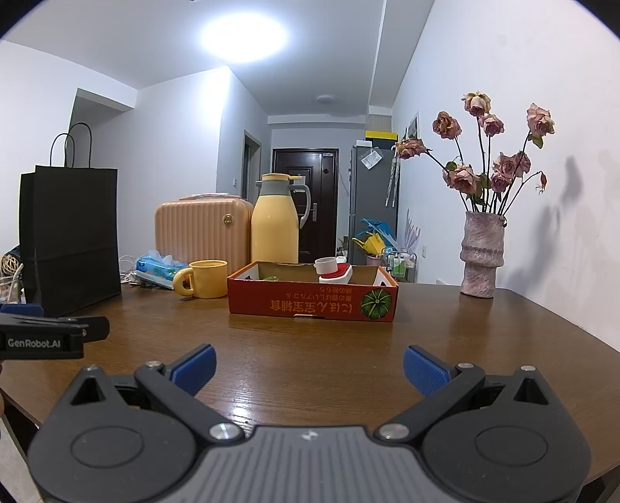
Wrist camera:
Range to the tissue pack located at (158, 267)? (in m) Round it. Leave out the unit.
0.69
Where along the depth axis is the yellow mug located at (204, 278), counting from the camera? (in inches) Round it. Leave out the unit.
25
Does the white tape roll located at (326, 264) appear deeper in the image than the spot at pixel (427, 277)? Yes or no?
No
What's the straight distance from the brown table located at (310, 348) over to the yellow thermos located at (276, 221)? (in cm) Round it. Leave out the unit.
44
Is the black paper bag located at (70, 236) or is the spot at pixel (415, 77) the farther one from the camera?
spot at pixel (415, 77)
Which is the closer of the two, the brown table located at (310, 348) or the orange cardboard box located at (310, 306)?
brown table
